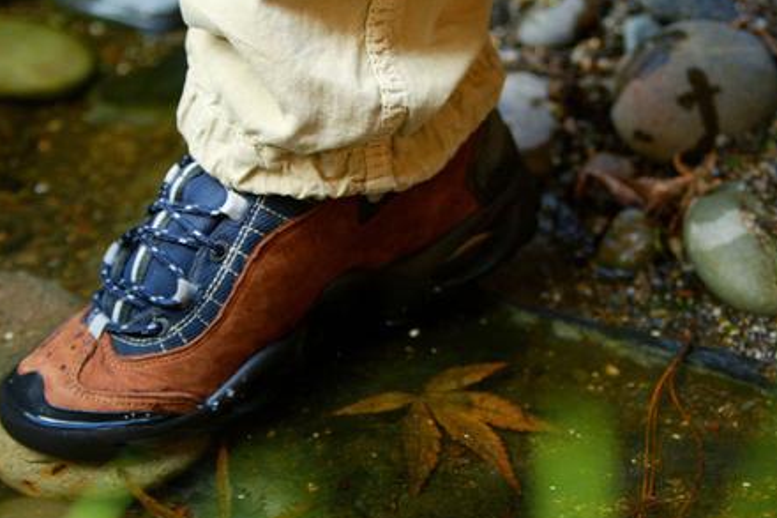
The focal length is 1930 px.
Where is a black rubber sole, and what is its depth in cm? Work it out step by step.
Position in the image: (332, 303)
Edge pixels: (30, 446), (534, 223)
Size in pixels = √((534 − 30)² + (446 − 223)²) = 551 px
Real size ≈ 26.4 cm
Distance from the camera = focal length × real size ÷ size in pixels = 1930 × 26.4 ÷ 551 = 92.5 cm
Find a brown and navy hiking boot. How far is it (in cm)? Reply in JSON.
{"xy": [253, 296], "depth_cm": 88.8}
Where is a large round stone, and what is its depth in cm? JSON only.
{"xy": [80, 474], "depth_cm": 88.5}
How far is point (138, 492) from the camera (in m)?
0.88
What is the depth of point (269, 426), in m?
0.92
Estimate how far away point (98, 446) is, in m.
0.88
